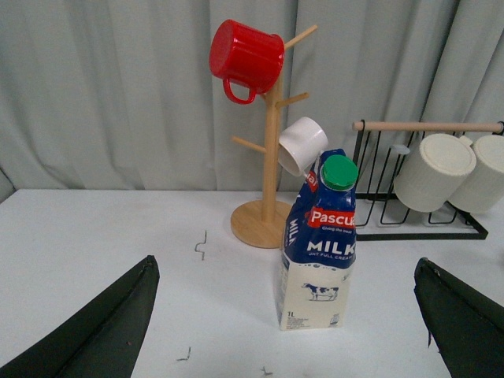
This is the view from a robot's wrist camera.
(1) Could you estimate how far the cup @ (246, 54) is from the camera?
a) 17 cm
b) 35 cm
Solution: b)
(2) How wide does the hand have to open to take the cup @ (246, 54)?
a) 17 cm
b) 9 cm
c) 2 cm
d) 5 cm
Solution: b)
